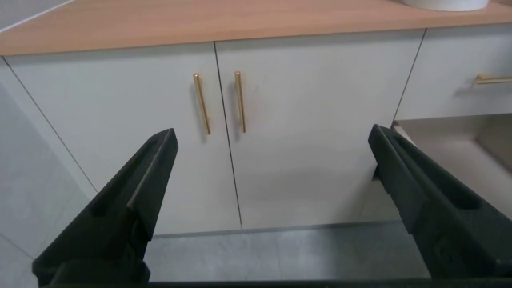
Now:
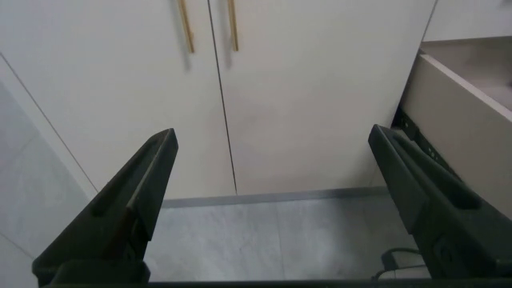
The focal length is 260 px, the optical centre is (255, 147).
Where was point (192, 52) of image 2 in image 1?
[208, 133]
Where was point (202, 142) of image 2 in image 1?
[214, 191]
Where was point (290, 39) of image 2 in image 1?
[287, 120]
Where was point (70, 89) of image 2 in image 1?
[107, 157]
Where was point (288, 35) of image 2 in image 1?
[285, 118]
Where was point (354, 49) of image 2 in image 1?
[340, 125]
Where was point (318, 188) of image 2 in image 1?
[313, 222]
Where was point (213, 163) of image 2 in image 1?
[222, 206]
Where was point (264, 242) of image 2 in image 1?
[266, 269]
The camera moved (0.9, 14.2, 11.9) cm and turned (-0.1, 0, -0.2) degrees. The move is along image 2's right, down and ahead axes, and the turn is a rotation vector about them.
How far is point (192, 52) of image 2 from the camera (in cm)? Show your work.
Same point in image 1: (208, 133)
Lens distortion: small
With the camera's turn undone = (208, 133) rotated by (0.1, 0, 0.2) degrees = (208, 132)
Parallax in y = 132 - 52 = 80 px
Pixels from centre = 132 - 147 = -15 px
Depth = (focal length * move down - pixels from centre * move ahead) / parallax = (260 * 14.2 - (-15) * 11.9) / 80 = (3692 - (-178.5)) / 80 = 3870.5 / 80 = 48.4 cm
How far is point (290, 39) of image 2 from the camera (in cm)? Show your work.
Same point in image 1: (287, 120)
Lens distortion: small
With the camera's turn undone = (287, 120) rotated by (0.1, 0, 0.2) degrees = (287, 120)
Parallax in y = 120 - 39 = 81 px
Pixels from centre = 120 - 147 = -27 px
Depth = (focal length * move down - pixels from centre * move ahead) / parallax = (260 * 14.2 - (-27) * 11.9) / 81 = (3692 - (-321.3)) / 81 = 4013.3 / 81 = 49.5 cm
